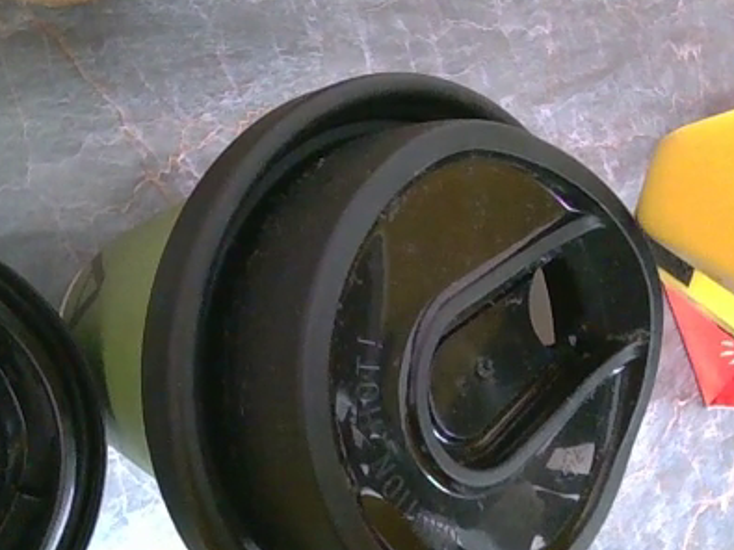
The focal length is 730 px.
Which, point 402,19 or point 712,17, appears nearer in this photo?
point 402,19

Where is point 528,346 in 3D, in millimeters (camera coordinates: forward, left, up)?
(127, -28, -13)

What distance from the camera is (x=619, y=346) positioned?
13.0 cm

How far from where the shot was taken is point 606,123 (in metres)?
0.355

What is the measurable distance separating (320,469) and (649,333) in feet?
0.240

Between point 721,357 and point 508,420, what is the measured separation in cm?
32.0

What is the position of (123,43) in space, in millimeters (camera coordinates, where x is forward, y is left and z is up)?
(205, 68, 64)

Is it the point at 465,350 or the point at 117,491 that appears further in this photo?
the point at 117,491

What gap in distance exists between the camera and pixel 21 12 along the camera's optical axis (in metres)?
0.188

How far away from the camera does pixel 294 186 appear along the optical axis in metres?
0.104

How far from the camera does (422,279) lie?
0.101 meters

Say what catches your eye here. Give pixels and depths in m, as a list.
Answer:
- black lid (417,355): 0.100 m

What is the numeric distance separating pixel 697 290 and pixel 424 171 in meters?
0.087

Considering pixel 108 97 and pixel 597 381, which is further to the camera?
pixel 108 97

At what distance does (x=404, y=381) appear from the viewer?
9.8 cm

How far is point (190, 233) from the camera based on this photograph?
9.6 centimetres

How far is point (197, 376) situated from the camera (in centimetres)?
9.3

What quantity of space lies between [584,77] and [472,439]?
0.894 feet
